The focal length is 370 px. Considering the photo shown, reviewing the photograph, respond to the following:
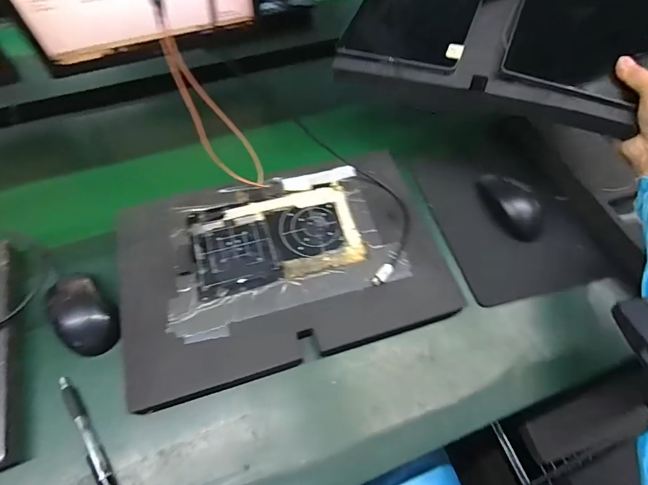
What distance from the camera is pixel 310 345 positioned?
0.42 m

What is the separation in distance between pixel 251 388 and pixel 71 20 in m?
0.59

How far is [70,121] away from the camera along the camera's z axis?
0.71 metres

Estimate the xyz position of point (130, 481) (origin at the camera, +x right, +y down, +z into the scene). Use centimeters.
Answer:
(-19.0, 23.6, 36.7)

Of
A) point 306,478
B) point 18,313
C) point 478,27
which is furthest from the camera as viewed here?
point 478,27

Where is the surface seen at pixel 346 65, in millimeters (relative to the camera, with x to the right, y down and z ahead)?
(30, -243, 511)

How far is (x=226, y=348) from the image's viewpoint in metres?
0.41

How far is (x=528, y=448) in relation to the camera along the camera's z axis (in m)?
0.53

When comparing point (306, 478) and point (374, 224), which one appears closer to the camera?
point (306, 478)

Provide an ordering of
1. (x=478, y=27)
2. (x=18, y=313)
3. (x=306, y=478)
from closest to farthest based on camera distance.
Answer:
(x=306, y=478)
(x=18, y=313)
(x=478, y=27)

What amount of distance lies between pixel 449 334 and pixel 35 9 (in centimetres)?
71.1

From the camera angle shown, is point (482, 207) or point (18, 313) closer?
point (18, 313)

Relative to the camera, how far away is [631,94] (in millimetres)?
444

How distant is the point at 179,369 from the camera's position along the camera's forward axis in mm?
395

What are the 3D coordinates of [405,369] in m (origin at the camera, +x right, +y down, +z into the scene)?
(0.093, 0.147, 0.430)

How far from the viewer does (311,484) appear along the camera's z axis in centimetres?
36.8

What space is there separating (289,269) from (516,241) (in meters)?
0.32

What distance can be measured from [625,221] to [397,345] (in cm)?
34.6

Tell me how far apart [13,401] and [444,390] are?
45.8 centimetres

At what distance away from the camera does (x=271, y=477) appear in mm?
371

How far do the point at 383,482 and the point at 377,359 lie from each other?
0.20 metres

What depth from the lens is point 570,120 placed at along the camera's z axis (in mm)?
529

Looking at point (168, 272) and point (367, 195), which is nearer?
point (168, 272)
